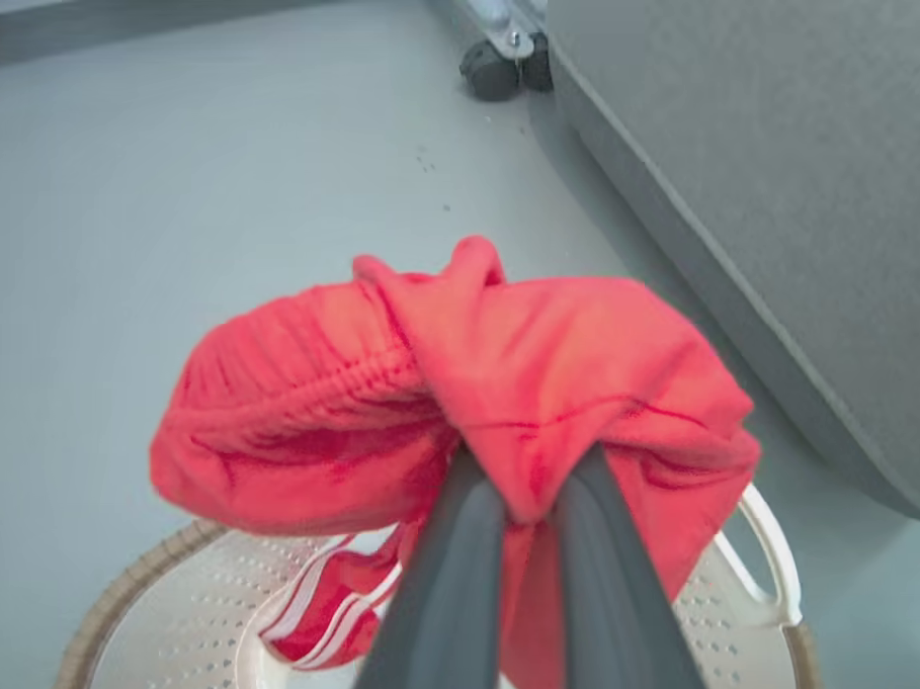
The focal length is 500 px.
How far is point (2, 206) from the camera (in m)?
0.394
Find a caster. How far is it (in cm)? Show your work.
Position in the image: (490, 72)
Edge pixels: (463, 56), (514, 93)
Span in pixels = sqrt((514 - 463)**2 + (93 - 56)**2) = 63 px
Physical span ~ 6.6 cm
Depth = focal length * physical span / span in pixels = 500 * 6.6 / 63 = 52.4 cm
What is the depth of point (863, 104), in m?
0.259
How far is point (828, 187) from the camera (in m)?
0.289
